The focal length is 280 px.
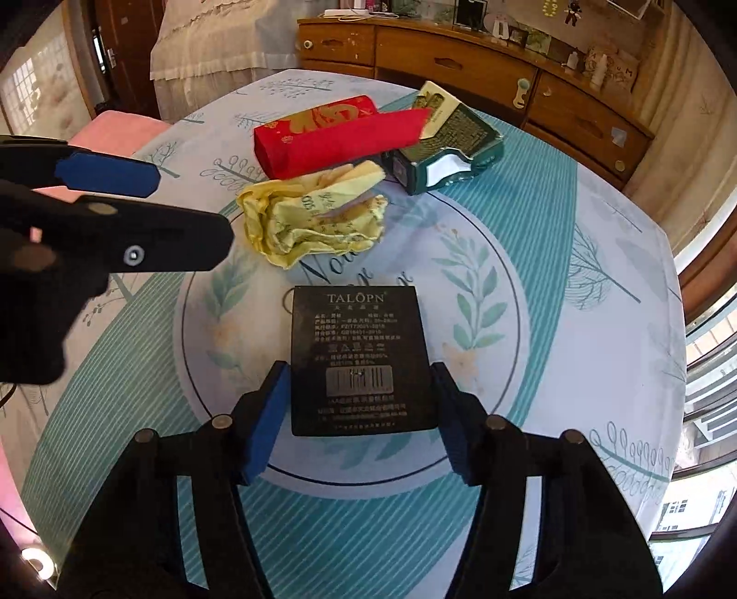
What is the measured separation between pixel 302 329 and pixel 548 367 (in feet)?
0.443

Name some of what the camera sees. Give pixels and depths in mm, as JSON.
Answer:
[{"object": "bench", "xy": [576, 369], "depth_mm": 129}, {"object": "black card", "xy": [357, 360], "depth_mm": 115}]

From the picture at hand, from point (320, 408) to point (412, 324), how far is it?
0.055 metres

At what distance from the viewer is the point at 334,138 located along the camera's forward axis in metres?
0.135

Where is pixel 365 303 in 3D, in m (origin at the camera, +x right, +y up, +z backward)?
(0.002, -0.006, -0.131)

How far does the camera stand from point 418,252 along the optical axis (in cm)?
16.9

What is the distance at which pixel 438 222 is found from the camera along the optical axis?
0.183 metres

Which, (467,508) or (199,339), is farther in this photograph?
(199,339)

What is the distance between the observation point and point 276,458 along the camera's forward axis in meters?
0.110

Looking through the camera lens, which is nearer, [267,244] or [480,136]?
[267,244]

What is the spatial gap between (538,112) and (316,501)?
0.864 m

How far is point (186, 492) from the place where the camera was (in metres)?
0.095

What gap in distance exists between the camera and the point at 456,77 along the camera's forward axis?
606mm

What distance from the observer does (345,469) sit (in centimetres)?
10.8

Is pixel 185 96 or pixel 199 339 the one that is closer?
pixel 199 339

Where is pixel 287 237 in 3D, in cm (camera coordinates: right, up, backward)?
(-3.6, 2.6, -13.6)

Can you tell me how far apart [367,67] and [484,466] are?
104.9 centimetres

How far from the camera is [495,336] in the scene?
5.57 inches
